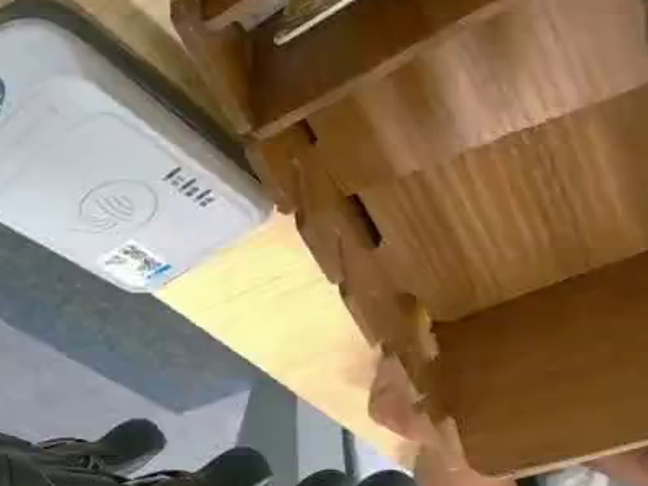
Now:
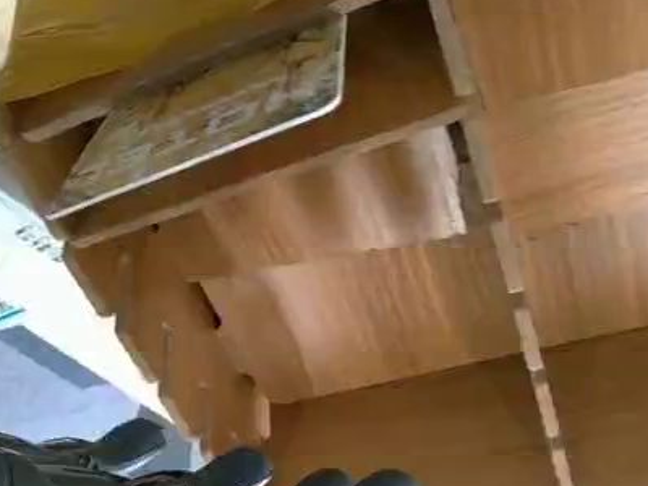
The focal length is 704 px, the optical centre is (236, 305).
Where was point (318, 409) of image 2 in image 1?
[483, 321]
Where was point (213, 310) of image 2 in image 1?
[372, 224]
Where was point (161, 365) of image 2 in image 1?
[340, 264]
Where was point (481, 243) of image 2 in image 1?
out of view
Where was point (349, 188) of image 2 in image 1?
[522, 54]
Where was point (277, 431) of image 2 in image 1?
[444, 349]
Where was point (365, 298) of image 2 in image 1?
[532, 190]
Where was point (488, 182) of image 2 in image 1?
out of view
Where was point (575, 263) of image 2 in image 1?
out of view
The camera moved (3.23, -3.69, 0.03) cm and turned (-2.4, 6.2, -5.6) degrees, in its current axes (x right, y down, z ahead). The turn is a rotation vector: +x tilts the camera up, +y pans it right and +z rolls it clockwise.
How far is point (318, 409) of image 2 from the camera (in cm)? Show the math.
In image 1: (483, 321)
Lens distortion: small
Corrected for the turn = (483, 321) rotated by (2.4, -6.2, 5.6) degrees = (399, 311)
Shift in y = 311 − 409 = -98 px
Pixels from centre = 311 − 305 = 6 px
Depth = (focal length × move down − pixels from centre × move ahead) ÷ shift = (704 × (-3.69) − 6 × 0.03) ÷ (-98) = (-2597.76 − 0.18) ÷ (-98) = -2597.94 ÷ (-98) = 26.5 cm
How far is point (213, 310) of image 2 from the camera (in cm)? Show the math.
In image 1: (372, 224)
Lens distortion: small
Corrected for the turn = (372, 224) rotated by (2.4, -6.2, 5.6) degrees = (303, 205)
Shift in y = 205 − 310 = -105 px
Pixels from centre = 205 − 305 = -100 px
Depth = (focal length × move down − pixels from centre × move ahead) ÷ shift = (704 × (-3.69) − (-100) × 0.03) ÷ (-105) = (-2597.76 − (-3)) ÷ (-105) = -2594.76 ÷ (-105) = 24.7 cm
